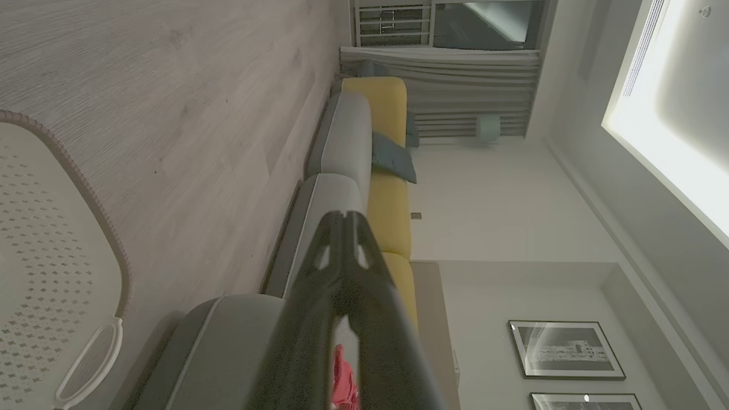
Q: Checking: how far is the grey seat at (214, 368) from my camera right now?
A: approx. 0.691 meters
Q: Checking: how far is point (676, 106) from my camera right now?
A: approx. 3.164 meters
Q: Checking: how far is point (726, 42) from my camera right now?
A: approx. 2.678 meters
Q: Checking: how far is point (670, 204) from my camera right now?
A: approx. 3.005 meters
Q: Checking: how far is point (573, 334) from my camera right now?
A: approx. 2.859 meters
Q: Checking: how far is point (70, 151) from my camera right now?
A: approx. 0.549 meters
